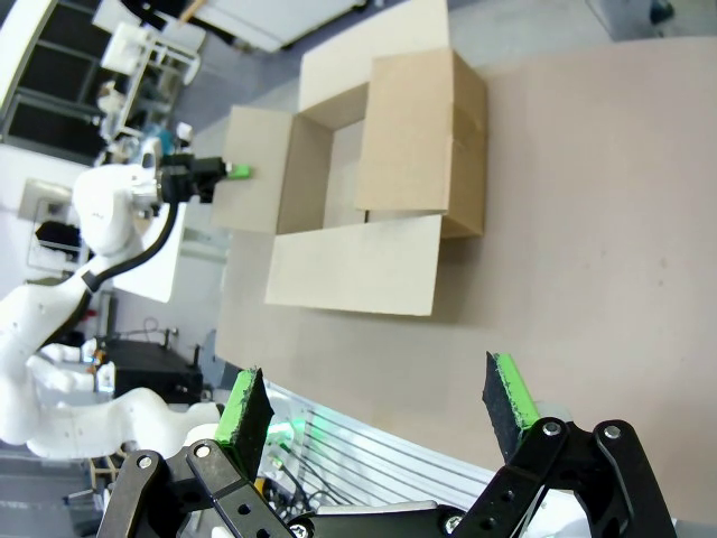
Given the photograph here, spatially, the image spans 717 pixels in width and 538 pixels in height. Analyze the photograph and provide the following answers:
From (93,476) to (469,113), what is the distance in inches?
174.44

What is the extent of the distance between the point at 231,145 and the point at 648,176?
678 millimetres

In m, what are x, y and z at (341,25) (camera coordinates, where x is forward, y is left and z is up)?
(2.408, 0.119, 1.709)

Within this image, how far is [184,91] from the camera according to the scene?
4.49 metres

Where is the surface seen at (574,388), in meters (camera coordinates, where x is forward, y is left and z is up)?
(0.428, -0.256, -0.131)

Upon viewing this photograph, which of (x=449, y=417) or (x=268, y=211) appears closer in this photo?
(x=449, y=417)

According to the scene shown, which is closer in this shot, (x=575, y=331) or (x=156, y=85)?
(x=575, y=331)

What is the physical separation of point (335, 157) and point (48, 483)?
463.3 cm

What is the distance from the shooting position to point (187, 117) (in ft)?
13.43

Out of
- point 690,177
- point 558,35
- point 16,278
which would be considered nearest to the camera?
point 690,177

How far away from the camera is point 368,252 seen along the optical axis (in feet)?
1.78

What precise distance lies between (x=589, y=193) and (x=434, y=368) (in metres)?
0.32

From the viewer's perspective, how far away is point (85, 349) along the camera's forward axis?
8.709 ft

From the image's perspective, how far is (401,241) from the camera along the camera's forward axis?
0.51 meters

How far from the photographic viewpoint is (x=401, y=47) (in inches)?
22.27

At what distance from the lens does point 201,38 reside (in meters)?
4.48

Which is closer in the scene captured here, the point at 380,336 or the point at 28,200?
the point at 380,336

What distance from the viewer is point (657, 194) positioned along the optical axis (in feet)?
1.26

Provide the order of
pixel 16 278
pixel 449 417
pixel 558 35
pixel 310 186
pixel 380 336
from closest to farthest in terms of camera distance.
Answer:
pixel 449 417, pixel 380 336, pixel 310 186, pixel 558 35, pixel 16 278

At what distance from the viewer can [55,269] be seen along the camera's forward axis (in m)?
4.52

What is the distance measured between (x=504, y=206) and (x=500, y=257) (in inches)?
2.77

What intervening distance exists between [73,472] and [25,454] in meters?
0.65

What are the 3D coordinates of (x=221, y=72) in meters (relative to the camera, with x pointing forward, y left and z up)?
(3.695, 1.418, 2.118)
